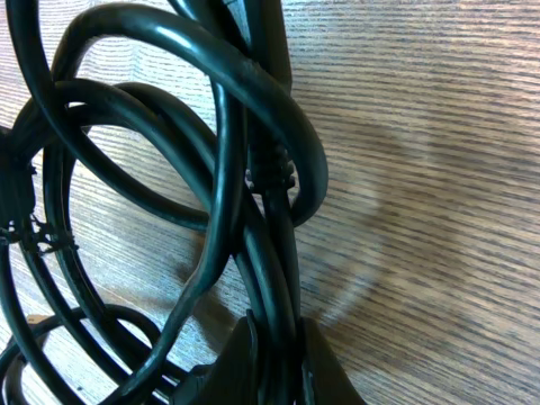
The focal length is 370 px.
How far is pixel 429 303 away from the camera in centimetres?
11.3

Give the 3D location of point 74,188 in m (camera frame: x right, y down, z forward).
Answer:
(-0.109, -0.008, 0.206)

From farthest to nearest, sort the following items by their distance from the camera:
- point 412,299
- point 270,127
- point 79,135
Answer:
point 412,299 → point 79,135 → point 270,127

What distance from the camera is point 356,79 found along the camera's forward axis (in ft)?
0.391

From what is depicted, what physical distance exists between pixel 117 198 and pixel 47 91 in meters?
0.106

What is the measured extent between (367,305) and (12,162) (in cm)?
11.9

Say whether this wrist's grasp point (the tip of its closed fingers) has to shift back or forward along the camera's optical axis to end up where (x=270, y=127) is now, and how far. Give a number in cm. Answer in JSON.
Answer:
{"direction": "back", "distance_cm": 2.9}

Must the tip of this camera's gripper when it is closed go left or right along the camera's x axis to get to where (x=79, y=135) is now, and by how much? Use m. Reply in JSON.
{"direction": "left", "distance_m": 0.051}

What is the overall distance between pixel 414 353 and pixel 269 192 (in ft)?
0.259

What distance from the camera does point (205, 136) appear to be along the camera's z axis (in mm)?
80

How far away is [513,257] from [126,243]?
165 millimetres

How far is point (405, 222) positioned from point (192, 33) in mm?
85

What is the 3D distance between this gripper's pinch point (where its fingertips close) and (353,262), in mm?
42

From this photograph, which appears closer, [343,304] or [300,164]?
[300,164]

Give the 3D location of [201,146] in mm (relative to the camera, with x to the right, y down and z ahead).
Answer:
(-15, -12, 79)

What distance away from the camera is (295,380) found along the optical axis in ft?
0.287

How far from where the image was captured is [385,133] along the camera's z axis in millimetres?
116

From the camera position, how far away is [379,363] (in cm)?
12.2

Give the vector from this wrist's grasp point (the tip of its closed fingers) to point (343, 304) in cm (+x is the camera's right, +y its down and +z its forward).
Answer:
(2.4, 0.1, 3.3)

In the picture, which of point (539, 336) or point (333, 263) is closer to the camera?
point (539, 336)

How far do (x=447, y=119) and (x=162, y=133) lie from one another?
0.081 metres

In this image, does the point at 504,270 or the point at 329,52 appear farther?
the point at 329,52

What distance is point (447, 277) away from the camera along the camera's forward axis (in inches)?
4.31

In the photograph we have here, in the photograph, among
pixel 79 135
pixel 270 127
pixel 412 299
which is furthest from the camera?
pixel 412 299

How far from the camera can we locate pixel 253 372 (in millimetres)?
71

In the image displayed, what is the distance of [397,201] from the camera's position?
115mm

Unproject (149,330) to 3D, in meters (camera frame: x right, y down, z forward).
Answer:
(-0.054, 0.057, 0.165)
